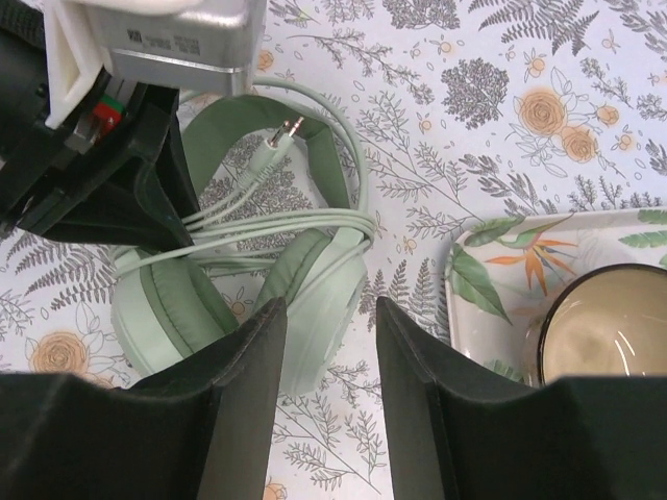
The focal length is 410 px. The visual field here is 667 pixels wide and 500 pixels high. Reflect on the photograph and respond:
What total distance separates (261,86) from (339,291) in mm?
200

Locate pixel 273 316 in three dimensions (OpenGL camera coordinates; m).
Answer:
(-0.018, -0.018, -0.119)

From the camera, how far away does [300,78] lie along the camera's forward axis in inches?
13.12

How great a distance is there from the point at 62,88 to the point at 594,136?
377 millimetres

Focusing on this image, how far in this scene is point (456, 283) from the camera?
317 mm

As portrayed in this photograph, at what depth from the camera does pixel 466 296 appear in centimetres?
31.6

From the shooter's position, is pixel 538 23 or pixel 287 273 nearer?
pixel 287 273

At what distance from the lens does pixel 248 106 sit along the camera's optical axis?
0.984 feet

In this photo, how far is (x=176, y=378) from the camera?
0.247ft

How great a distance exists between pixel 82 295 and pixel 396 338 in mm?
287

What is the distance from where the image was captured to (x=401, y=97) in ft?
1.103

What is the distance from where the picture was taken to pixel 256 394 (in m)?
0.094

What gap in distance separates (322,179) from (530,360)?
0.629 feet

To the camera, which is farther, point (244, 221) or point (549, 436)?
point (244, 221)

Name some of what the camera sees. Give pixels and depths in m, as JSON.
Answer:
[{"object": "flowered tray", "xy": [500, 234], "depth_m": 0.322}]

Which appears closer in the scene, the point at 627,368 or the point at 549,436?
the point at 549,436

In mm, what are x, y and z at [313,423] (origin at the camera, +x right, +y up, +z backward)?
(-15, -125, -303)

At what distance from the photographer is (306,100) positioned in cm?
33.2
